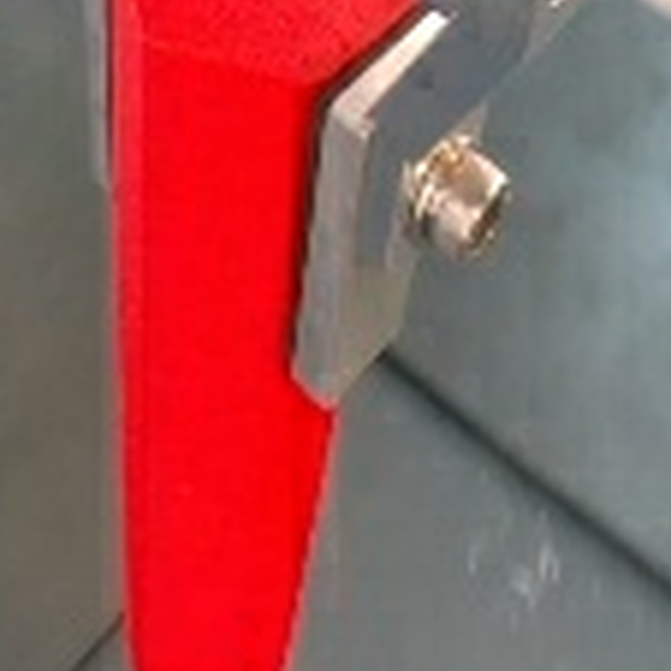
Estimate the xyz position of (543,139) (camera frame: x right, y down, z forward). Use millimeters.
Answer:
(102, -73, 500)

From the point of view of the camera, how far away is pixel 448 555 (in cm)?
46.7

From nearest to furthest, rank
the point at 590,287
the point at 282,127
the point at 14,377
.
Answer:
the point at 282,127, the point at 14,377, the point at 590,287

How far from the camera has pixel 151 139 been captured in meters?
0.131

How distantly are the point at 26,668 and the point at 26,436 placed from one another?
76mm

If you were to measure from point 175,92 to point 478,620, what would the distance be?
1.178 feet

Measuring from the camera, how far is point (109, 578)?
16.30 inches

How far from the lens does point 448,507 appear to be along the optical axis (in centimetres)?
48.2

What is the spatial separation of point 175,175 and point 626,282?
15.05 inches

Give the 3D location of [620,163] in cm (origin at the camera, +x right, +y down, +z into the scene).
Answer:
(13.6, -6.2, 48.7)

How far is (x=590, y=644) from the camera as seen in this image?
452 mm

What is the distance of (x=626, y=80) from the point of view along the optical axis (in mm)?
490

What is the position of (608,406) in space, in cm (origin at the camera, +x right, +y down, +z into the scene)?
(13.1, 2.7, 47.9)

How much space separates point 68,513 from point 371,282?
0.989 ft

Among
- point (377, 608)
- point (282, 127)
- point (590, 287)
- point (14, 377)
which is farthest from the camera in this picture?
point (590, 287)

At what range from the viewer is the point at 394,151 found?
0.393 ft

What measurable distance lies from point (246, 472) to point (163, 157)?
55mm

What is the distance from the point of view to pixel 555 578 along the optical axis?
469mm

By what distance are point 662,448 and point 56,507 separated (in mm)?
286

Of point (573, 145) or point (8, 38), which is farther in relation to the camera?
point (573, 145)

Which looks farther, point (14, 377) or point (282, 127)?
point (14, 377)

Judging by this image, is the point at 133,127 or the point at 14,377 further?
the point at 14,377

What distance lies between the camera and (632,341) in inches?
18.83
